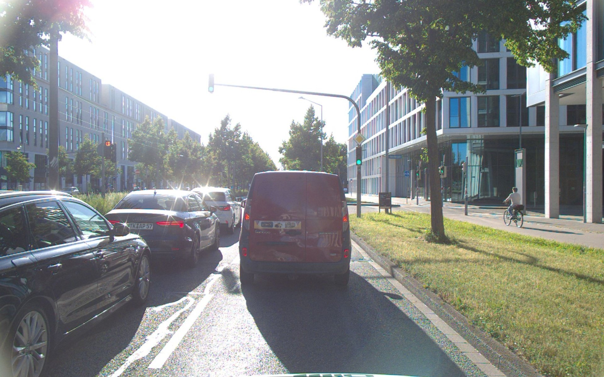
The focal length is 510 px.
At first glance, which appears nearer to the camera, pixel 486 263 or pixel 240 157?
pixel 486 263

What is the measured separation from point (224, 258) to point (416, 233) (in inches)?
272

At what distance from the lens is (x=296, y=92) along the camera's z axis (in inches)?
922

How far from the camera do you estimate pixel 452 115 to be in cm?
4957

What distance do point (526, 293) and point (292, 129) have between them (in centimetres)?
6302

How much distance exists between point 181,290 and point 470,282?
169 inches

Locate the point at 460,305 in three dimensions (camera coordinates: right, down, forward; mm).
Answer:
(1885, 1401, 6224)

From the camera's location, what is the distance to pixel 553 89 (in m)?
28.9

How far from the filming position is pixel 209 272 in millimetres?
8977

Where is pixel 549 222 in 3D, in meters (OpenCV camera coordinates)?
(11.52, 1.70, 24.11)

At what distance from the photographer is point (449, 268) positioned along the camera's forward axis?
8733 millimetres

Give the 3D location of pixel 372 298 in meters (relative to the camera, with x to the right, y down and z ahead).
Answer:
(0.93, 1.53, 7.17)

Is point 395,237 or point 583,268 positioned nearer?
point 583,268

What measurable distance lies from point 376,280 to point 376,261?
2.40 metres

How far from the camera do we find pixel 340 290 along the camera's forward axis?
7659mm

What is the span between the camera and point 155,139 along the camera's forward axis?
6919 cm

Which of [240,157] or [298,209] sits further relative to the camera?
[240,157]

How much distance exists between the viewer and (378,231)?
1603cm

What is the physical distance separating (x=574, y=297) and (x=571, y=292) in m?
0.28

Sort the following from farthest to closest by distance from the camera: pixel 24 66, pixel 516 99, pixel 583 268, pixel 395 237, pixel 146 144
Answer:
pixel 146 144, pixel 516 99, pixel 24 66, pixel 395 237, pixel 583 268

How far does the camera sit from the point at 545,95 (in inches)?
1157

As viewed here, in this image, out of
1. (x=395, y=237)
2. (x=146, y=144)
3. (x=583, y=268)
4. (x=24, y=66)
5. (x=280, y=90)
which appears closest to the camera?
(x=583, y=268)

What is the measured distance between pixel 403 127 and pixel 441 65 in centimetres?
5522
